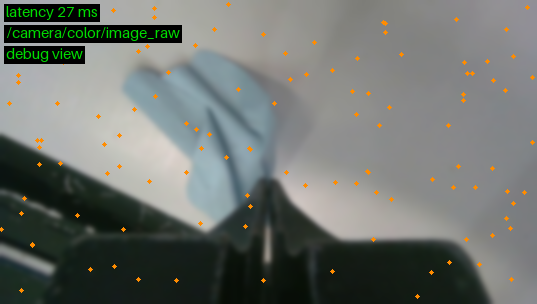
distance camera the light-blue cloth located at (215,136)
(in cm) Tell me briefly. 19.0 cm.
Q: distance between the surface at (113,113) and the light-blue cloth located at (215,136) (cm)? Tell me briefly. Straight line: 7.5 cm.
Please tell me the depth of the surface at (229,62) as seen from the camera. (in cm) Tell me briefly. Close to 18.1 cm.
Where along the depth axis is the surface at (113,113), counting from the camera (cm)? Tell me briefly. It's 19.1 cm away.
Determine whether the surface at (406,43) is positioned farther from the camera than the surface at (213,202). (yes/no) no
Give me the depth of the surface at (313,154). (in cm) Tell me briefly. I'd say 19.9 cm.
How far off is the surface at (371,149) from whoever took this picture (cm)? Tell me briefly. Somewhere near 19.8 cm.
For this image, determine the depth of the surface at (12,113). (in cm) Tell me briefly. Depth: 19.1 cm.
